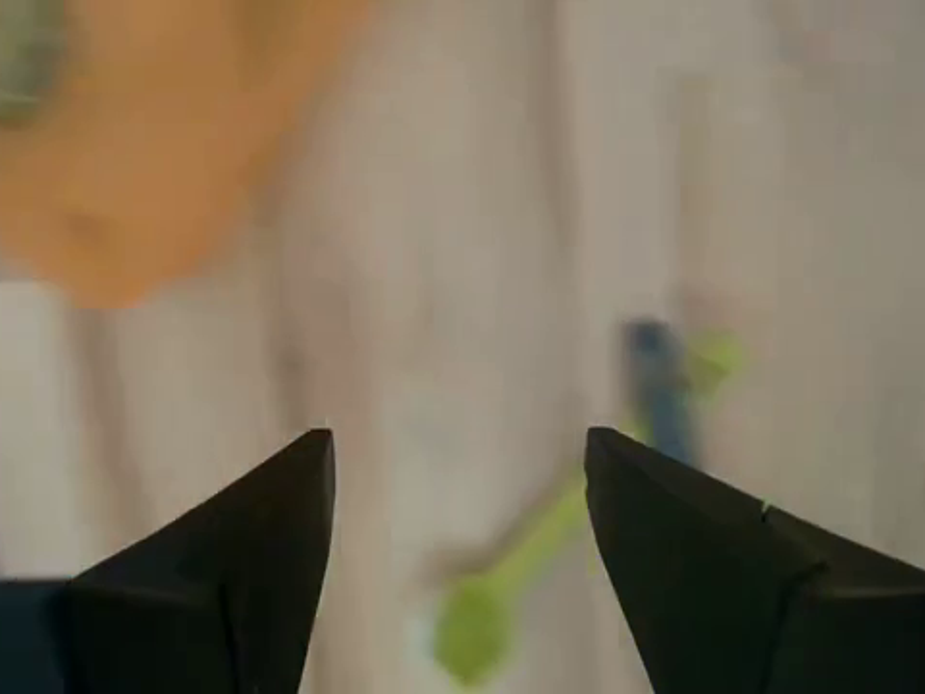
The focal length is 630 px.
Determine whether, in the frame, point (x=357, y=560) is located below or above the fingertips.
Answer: Point (x=357, y=560) appears below the fingertips in the frame.
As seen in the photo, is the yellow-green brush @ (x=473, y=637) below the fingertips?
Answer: Yes.
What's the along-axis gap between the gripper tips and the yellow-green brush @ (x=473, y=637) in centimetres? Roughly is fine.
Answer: 13 cm ahead.
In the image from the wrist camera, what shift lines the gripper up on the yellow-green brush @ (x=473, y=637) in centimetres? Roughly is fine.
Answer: Just 2 cm to the right and 17 cm down.
